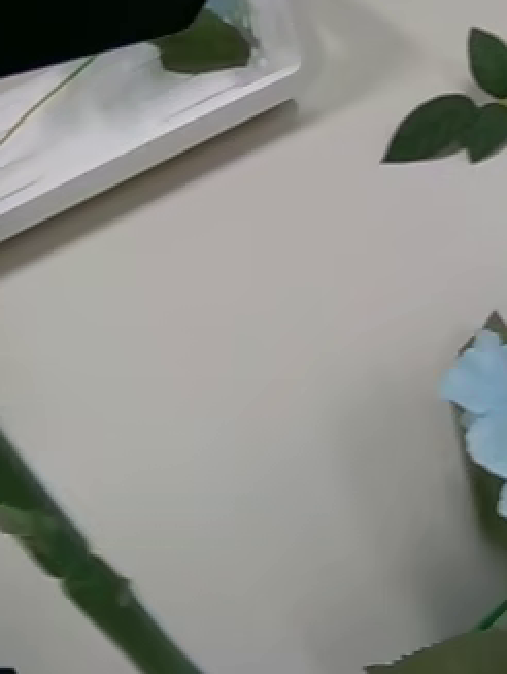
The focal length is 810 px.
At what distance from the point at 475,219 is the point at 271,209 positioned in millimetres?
143

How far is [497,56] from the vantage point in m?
0.55

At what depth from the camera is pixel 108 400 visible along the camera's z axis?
1.609 feet

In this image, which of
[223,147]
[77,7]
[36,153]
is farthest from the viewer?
[36,153]

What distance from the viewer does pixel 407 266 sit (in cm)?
48.3

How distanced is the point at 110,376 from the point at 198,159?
20.6 cm

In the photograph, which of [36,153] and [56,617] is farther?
[36,153]

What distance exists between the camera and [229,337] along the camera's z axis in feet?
1.62

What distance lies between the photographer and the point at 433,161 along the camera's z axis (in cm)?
53.6

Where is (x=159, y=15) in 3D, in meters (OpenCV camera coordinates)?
(-0.013, -0.043, 0.107)

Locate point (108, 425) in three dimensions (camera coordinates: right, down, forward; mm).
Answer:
(-82, 50, 477)

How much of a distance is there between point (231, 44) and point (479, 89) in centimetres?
21.2

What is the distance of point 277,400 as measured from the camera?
0.45 metres

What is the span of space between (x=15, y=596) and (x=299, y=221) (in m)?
0.28

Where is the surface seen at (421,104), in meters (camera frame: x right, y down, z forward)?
(0.124, -0.173, 0.583)

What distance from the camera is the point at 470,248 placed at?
1.561 ft

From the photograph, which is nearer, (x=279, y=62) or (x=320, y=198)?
(x=320, y=198)

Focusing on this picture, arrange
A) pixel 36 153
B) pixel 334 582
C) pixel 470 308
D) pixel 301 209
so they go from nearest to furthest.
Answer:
pixel 334 582 < pixel 470 308 < pixel 301 209 < pixel 36 153

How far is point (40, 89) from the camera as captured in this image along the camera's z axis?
77.4 cm

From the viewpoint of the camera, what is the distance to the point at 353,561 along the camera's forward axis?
37.5 cm

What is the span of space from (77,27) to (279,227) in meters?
0.44

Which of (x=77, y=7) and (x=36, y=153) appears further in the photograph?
(x=36, y=153)

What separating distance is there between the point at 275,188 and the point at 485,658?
378mm
